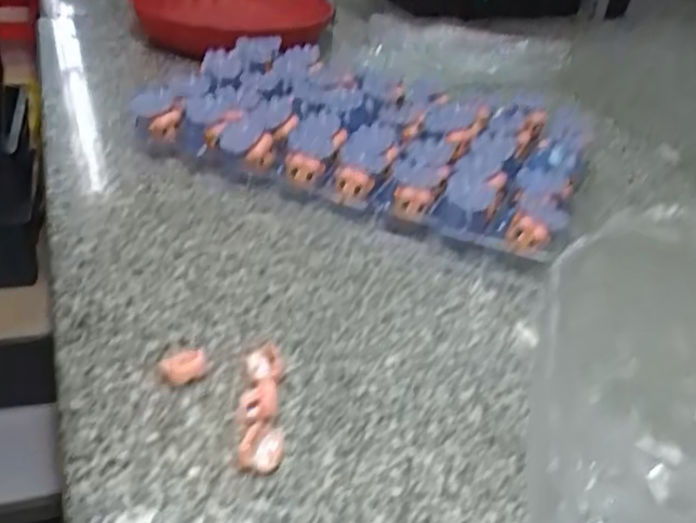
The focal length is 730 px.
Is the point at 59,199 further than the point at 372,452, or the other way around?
the point at 59,199

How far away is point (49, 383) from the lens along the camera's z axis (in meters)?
1.302

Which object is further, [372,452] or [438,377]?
[438,377]

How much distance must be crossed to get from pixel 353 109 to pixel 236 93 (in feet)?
0.372

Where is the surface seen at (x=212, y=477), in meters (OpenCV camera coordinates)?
(-0.068, 0.109, 0.369)

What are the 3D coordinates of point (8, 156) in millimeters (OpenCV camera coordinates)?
(-677, -210, 1456)

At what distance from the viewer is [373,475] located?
0.380 m

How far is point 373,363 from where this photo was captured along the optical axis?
1.482 ft

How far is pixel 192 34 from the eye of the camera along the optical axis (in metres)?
0.838

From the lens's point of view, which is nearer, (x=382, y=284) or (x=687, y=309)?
(x=687, y=309)

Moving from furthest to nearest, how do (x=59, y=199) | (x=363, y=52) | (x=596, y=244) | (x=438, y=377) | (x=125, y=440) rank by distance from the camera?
1. (x=363, y=52)
2. (x=59, y=199)
3. (x=438, y=377)
4. (x=125, y=440)
5. (x=596, y=244)

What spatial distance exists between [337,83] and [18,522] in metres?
0.724

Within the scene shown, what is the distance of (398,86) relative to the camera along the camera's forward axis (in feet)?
2.449

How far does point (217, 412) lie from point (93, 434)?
0.214 ft

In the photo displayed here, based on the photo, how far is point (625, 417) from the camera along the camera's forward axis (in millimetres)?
364

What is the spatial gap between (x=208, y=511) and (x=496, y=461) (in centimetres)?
15.5

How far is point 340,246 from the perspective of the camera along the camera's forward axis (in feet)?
1.818

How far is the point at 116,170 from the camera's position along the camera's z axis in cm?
64.0

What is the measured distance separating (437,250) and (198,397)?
0.751 feet

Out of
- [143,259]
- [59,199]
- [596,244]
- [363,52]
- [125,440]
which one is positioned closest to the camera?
[596,244]

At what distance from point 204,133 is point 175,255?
0.139 meters

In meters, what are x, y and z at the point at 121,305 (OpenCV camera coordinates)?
(-0.146, 0.028, 0.471)

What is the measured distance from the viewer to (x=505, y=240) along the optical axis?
53.6 centimetres
